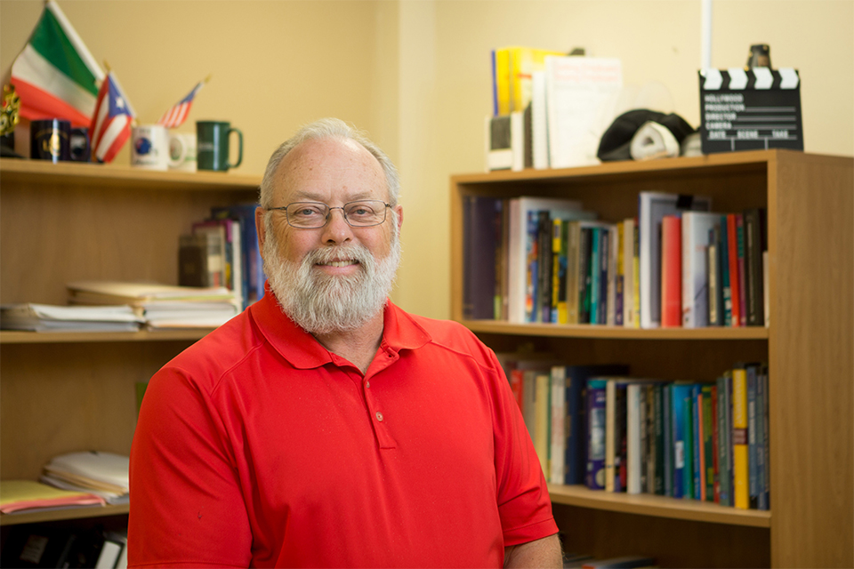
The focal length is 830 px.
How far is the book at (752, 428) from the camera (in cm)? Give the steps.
Edges: (752, 366), (755, 508)
Actual size ≈ 33.2 cm
Apparent size = sqrt((755 - 752)^2 + (508 - 366)^2) = 142 px
Distance = focal length * actual size / apparent size = 830 * 33.2 / 142 = 194.1 cm
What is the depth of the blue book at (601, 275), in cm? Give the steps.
Edges: (602, 226), (598, 324)
Actual size ≈ 26.3 cm
Apparent size = sqrt((602 - 598)^2 + (324 - 226)^2) = 98 px
Distance = focal length * actual size / apparent size = 830 * 26.3 / 98 = 222.7 cm
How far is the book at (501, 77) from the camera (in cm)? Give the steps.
Edges: (500, 48), (501, 115)
Actual size ≈ 19.4 cm
Apparent size = sqrt((501 - 500)^2 + (115 - 48)^2) = 67 px
Distance = focal length * actual size / apparent size = 830 * 19.4 / 67 = 240.3 cm
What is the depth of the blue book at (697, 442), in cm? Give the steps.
Edges: (695, 384), (699, 499)
Actual size ≈ 28.5 cm
Apparent size = sqrt((699 - 695)^2 + (499 - 384)^2) = 115 px
Distance = focal length * actual size / apparent size = 830 * 28.5 / 115 = 205.7 cm
